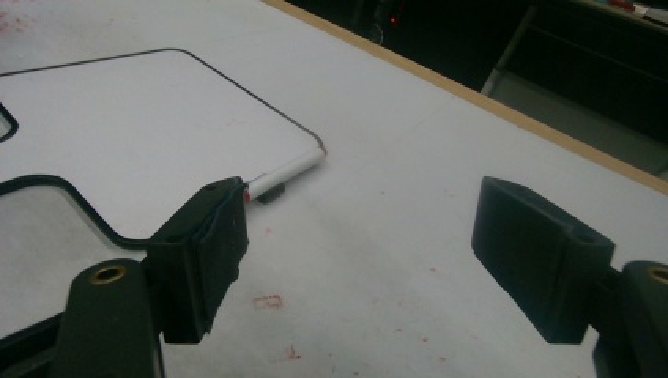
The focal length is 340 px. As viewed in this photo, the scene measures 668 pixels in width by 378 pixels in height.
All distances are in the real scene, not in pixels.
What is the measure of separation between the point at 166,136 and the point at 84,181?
0.06 m

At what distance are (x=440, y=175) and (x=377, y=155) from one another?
0.179 feet

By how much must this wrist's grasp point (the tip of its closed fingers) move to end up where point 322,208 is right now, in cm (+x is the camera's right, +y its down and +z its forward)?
(-1.6, 0.4, 11.2)

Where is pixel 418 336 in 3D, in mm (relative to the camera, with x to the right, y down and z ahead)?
(43, 74, 172)

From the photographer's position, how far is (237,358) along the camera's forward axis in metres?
0.15

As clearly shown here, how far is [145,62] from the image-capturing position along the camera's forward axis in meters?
0.31

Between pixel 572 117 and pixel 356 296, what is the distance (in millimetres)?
1552

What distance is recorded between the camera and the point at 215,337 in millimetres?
151

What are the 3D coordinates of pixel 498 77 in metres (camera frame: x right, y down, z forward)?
(0.735, -0.496, 1.504)

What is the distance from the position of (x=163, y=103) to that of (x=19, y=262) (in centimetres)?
15.1

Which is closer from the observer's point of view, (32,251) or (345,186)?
(32,251)

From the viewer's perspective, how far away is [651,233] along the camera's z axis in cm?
28.4

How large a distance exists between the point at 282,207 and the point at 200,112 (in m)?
0.12

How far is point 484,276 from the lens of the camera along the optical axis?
21.1 centimetres

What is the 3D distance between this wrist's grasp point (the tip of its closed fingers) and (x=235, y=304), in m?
0.09

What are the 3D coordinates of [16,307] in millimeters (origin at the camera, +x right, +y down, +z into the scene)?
(-133, 50, 143)

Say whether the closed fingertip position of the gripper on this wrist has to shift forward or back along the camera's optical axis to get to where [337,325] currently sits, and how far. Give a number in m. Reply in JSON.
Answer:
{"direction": "forward", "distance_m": 0.056}

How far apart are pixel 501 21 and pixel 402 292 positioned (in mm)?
1610

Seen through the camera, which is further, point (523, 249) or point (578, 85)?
point (578, 85)

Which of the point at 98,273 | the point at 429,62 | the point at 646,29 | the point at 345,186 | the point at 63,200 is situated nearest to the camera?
the point at 98,273

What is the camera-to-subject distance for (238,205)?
9.5cm

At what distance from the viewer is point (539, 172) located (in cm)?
32.0

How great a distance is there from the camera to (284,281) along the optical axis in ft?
0.59

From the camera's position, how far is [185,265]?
67 mm

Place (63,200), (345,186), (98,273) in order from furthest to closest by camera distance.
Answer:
1. (345,186)
2. (63,200)
3. (98,273)

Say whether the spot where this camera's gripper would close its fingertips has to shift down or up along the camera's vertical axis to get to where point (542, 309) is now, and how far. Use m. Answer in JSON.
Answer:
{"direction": "down", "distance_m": 0.018}

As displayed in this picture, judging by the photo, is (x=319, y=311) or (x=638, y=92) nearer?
(x=319, y=311)
